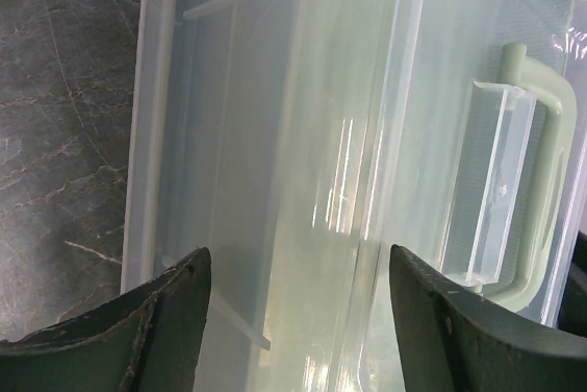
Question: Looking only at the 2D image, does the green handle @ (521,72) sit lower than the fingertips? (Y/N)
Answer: N

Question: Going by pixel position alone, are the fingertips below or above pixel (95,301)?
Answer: Above

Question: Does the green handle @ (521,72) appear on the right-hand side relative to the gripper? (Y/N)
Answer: Y

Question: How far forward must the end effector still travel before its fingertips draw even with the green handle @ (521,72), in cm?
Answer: Around 7.3 centimetres

